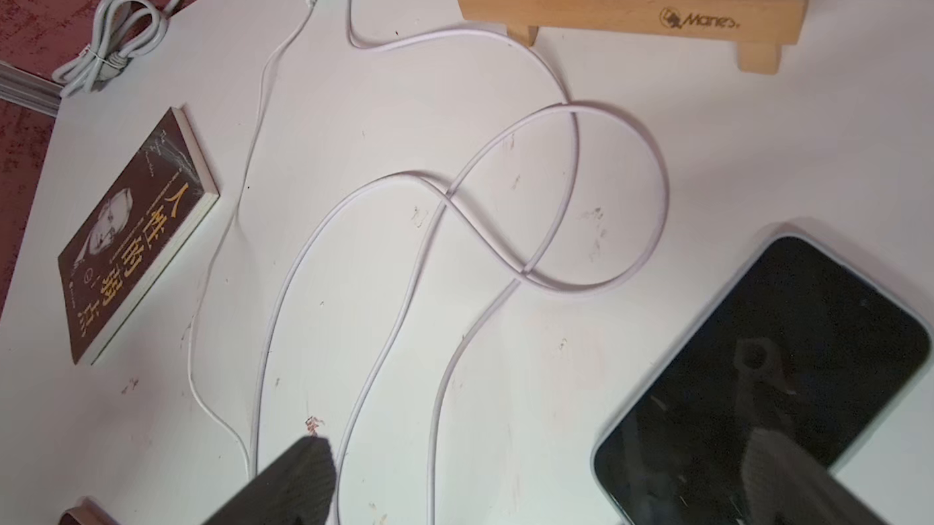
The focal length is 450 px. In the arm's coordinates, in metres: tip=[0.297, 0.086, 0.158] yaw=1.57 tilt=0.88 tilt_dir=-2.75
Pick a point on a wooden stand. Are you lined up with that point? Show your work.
Wooden stand: at (755, 18)
Where the gripper would land, going straight down: (657, 414)
Offset right in the image ≈ 0.064 m
Offset up in the image ≈ 0.158 m
Image right, in the arm's axes = (cos(yaw), sin(yaw)) = (cos(1.57), sin(1.57)) = (0.001, 1.000)
Image up, in the arm's axes = (-sin(yaw), cos(yaw)) = (-1.000, 0.001)
Move = offset right × image right + offset up × image up = 0.064 × (0.001, 1.000) + 0.158 × (-1.000, 0.001) = (-0.158, 0.064) m
Target = tip + move = (0.297, 0.086) + (-0.158, 0.064) = (0.139, 0.150) m
Distance to move = √((-0.158)² + 0.064²) = 0.170 m
Lined up (within 0.02 m)? 0.170 ≥ 0.02, so no
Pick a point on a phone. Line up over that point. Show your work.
Phone: at (803, 349)
Where the gripper would land, going straight down: (657, 414)
Offset right in the image ≈ 0.065 m
Offset up in the image ≈ 0.027 m
Image right, in the arm's axes = (cos(yaw), sin(yaw)) = (cos(1.57), sin(1.57)) = (0.001, 1.000)
Image up, in the arm's axes = (-sin(yaw), cos(yaw)) = (-1.000, 0.001)
Move = offset right × image right + offset up × image up = 0.065 × (0.001, 1.000) + 0.027 × (-1.000, 0.001) = (-0.027, 0.065) m
Target = tip + move = (0.297, 0.086) + (-0.027, 0.065) = (0.270, 0.151) m
Distance to move = √((-0.027)² + 0.065²) = 0.070 m
Lined up before moving (within 0.02 m)? 0.070 ≥ 0.02, so no
